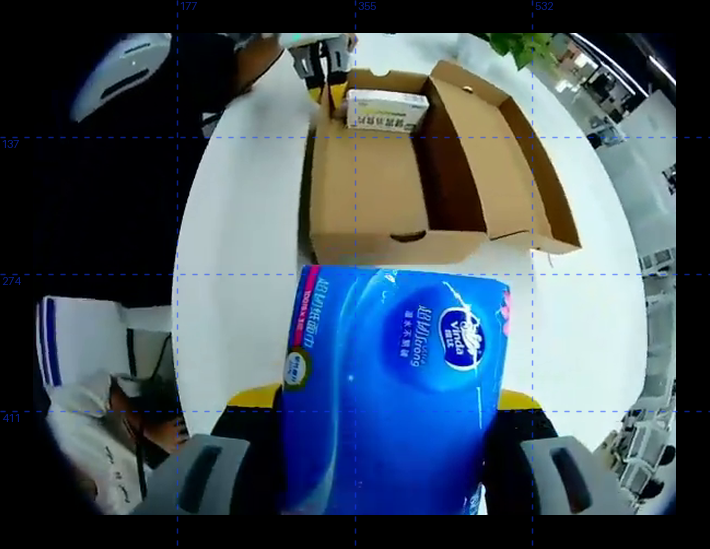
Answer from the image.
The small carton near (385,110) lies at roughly 27 cm from the camera.
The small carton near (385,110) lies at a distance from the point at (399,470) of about 38 cm.
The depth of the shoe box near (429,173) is 29 cm.
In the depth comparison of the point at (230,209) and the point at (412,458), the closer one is the point at (412,458).
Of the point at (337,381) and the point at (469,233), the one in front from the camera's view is the point at (337,381).
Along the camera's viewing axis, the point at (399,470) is 6 cm out.
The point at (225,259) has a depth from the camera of 26 cm.
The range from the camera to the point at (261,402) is 8 cm.
